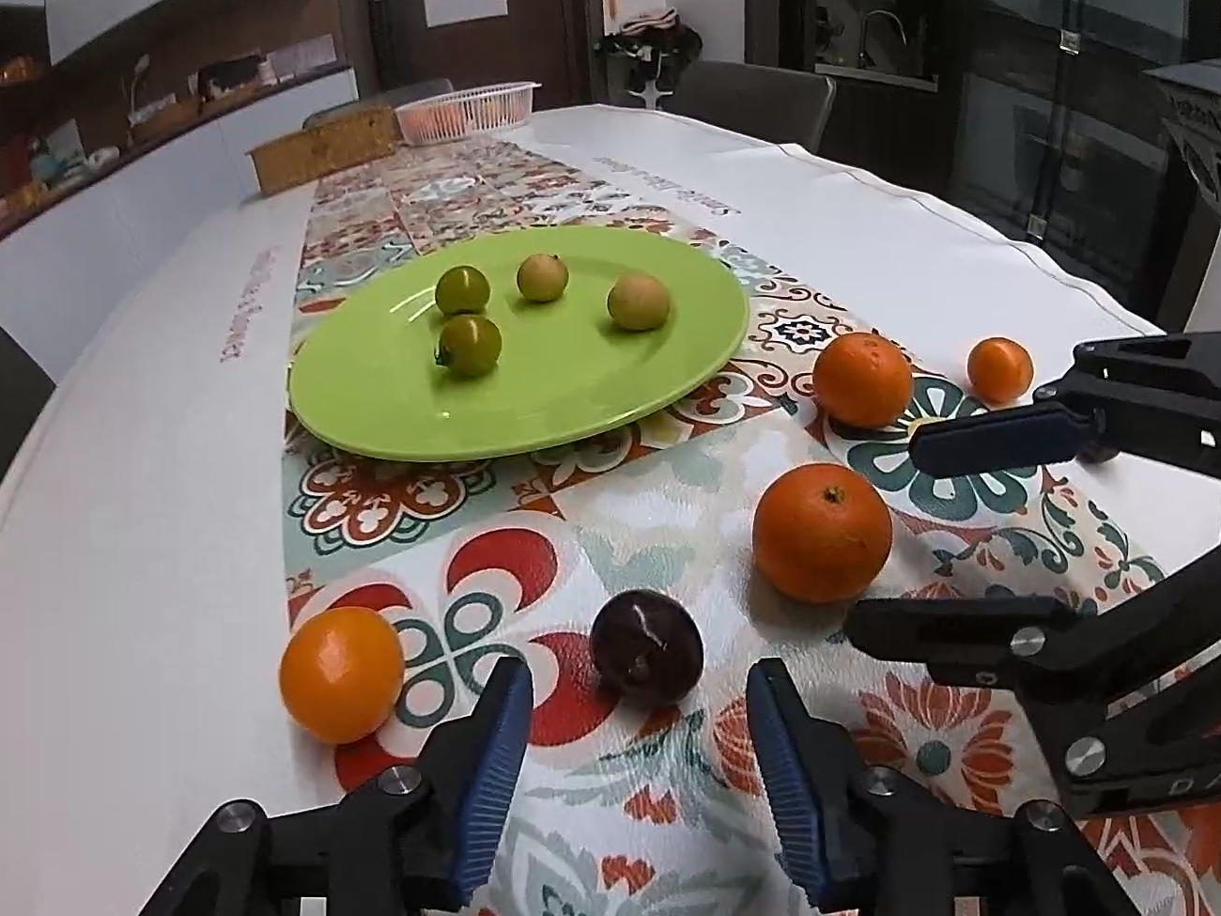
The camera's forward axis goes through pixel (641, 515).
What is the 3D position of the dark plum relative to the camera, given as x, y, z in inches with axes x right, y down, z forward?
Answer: 0.1, 1.1, 5.2
